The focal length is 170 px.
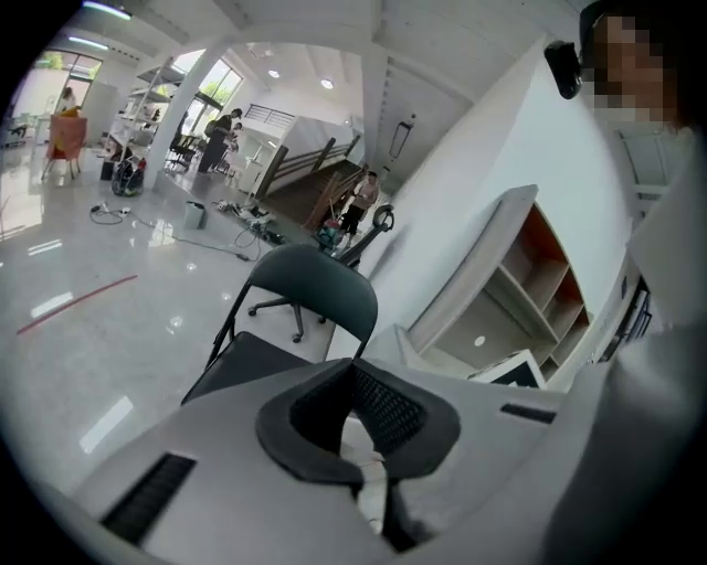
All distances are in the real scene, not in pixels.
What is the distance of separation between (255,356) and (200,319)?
75.0 cm

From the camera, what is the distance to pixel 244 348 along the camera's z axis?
0.484 meters

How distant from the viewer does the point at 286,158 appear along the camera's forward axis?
3085 millimetres

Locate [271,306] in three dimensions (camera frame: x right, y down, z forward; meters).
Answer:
(-0.613, 0.190, 1.172)

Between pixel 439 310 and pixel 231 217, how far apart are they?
213.7cm

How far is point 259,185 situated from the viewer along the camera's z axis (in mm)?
2966

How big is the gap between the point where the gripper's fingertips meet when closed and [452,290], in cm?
43.0

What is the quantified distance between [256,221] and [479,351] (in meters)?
2.192

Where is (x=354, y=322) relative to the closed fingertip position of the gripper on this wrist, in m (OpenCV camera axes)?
(-0.004, 0.083, 0.421)

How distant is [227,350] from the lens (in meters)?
0.431

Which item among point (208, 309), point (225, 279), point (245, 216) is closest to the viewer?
point (208, 309)

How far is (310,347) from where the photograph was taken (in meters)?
1.171

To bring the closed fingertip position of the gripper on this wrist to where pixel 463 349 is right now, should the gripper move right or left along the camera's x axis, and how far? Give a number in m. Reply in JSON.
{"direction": "right", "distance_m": 0.445}

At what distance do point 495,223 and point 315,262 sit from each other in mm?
550

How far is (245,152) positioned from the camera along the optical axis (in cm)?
278.0

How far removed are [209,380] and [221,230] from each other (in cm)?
182.6

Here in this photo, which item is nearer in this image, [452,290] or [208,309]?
[452,290]

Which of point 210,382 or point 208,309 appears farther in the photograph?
point 208,309

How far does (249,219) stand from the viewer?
5.519 feet

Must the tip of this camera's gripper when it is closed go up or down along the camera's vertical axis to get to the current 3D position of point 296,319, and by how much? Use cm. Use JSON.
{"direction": "down", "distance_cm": 23.8}

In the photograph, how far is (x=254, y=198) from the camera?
304.1 cm

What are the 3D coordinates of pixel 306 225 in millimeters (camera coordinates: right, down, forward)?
(-925, -1114, 3180)

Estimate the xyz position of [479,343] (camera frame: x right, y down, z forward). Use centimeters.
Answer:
(52.7, 26.1, 56.8)

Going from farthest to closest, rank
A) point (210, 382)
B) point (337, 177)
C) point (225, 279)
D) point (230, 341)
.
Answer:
point (337, 177) > point (225, 279) > point (230, 341) > point (210, 382)

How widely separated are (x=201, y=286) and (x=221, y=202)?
118.7 cm

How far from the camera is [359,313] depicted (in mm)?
534

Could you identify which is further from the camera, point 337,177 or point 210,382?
point 337,177
